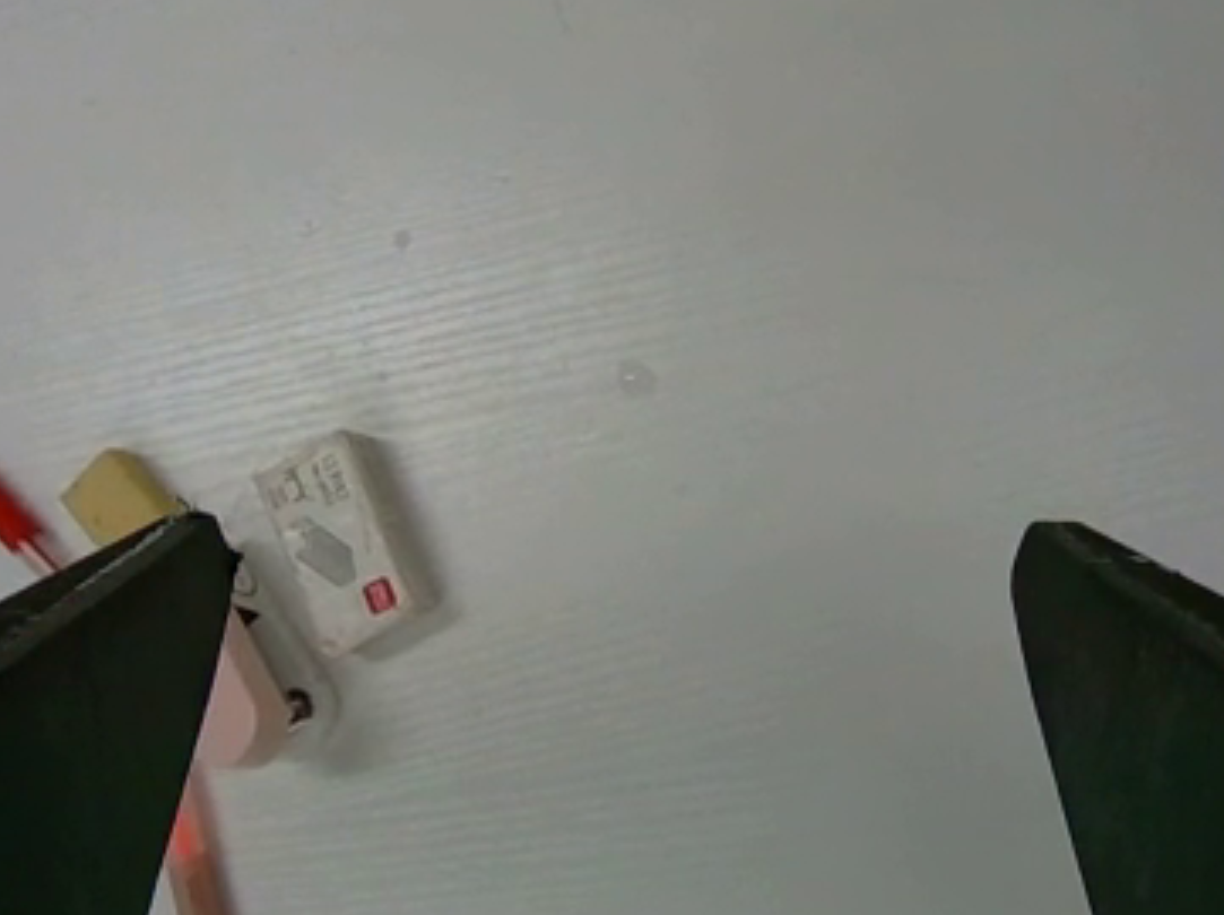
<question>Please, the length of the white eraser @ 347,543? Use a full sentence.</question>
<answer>The true length of the white eraser @ 347,543, not its pixel size, is 55 mm.</answer>
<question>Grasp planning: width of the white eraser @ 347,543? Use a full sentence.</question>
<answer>To fit around the white eraser @ 347,543, the fingers should spread 32 mm.</answer>
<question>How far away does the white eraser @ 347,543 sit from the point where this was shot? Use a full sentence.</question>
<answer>The camera sees the white eraser @ 347,543 at a depth of 360 mm.</answer>
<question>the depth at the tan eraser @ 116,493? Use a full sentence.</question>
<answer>In this image, the depth of the tan eraser @ 116,493 is roughly 382 mm.</answer>
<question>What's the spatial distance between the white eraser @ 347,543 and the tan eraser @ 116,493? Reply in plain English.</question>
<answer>Straight-line distance, the white eraser @ 347,543 to the tan eraser @ 116,493: 75 mm.</answer>
